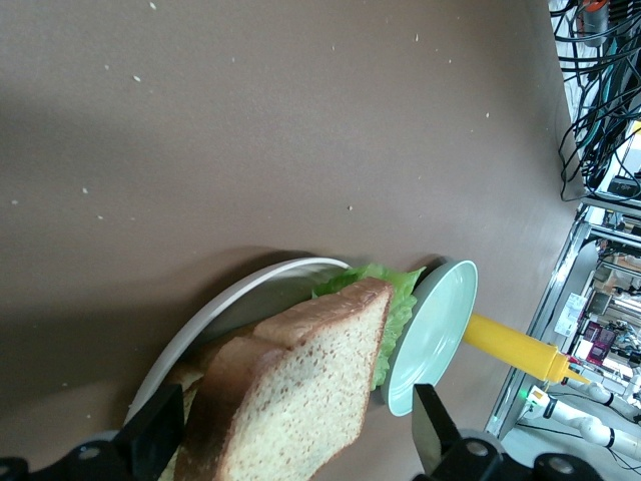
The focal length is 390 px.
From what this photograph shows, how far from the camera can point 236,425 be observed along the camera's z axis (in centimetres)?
14.8

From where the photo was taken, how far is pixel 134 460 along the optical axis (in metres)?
0.113

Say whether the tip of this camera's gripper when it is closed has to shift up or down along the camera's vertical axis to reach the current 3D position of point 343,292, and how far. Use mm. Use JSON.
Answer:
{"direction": "up", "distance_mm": 35}

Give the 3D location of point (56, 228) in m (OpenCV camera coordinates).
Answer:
(-0.101, -0.006, 0.146)

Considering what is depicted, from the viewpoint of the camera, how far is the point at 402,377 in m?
0.484

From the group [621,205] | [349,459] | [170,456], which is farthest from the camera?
[621,205]

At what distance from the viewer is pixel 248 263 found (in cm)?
22.6

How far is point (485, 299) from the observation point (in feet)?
2.271

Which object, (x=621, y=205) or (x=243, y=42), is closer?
(x=243, y=42)

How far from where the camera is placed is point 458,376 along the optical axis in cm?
73.3

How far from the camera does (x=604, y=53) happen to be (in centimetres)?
63.9

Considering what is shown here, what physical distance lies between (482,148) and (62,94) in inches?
16.19

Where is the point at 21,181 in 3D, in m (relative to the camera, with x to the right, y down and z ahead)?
(-0.105, -0.022, 0.133)

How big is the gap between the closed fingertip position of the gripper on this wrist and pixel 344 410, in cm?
8.0

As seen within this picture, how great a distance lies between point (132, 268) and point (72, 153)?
0.055 meters

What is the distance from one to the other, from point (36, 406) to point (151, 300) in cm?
6.1

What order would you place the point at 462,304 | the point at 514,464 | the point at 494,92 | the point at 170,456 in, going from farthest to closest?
1. the point at 462,304
2. the point at 494,92
3. the point at 170,456
4. the point at 514,464

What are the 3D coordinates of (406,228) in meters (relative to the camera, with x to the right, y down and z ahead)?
(0.077, -0.015, 0.363)

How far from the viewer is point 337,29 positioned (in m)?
0.217

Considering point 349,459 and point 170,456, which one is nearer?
point 170,456

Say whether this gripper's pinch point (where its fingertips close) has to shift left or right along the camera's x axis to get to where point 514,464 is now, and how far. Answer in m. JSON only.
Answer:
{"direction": "right", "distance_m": 0.062}

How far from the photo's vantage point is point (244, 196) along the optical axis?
0.683ft

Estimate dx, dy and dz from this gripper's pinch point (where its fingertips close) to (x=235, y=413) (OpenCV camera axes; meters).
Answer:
(-0.023, 0.001, -0.019)

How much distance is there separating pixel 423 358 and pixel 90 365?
0.435 metres

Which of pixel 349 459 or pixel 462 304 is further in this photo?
pixel 462 304

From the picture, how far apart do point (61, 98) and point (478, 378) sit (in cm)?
97.1

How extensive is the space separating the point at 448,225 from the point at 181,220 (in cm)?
32.9
